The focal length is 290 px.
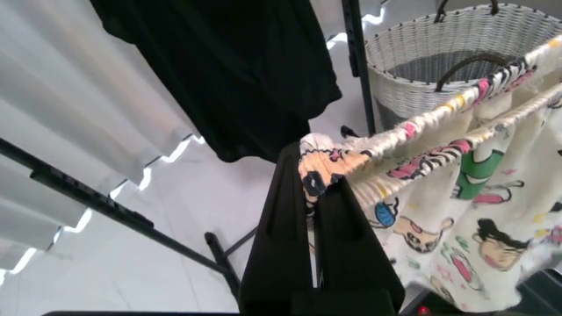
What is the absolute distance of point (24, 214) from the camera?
1.176 m

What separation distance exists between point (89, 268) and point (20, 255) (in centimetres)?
35.9

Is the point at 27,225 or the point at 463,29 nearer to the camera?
the point at 463,29

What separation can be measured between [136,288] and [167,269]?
141mm

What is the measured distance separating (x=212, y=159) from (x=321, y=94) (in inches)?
36.71

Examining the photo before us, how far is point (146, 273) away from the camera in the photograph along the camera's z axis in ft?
3.679

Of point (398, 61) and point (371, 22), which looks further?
point (371, 22)

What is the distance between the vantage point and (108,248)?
3.996 feet

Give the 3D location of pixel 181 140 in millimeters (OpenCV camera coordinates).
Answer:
(-494, -103, 1454)

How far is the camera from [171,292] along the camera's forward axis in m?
1.050

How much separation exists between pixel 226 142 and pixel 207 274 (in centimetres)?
55.9

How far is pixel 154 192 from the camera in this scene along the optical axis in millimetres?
1337

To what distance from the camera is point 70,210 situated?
4.326ft

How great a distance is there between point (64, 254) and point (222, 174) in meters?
0.794

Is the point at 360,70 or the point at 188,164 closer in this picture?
the point at 360,70

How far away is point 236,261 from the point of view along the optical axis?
1.064 meters

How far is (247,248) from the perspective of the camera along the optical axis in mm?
1082

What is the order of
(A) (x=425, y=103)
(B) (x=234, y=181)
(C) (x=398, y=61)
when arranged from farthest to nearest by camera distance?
1. (B) (x=234, y=181)
2. (C) (x=398, y=61)
3. (A) (x=425, y=103)

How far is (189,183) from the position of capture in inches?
51.52

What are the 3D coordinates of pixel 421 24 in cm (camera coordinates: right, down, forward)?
(42.9, -40.6, 83.9)

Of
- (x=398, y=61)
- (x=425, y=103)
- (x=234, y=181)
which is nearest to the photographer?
(x=425, y=103)

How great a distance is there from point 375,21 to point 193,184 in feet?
4.326

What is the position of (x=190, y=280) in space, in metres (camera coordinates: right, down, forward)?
(-0.324, 0.447, 1.055)
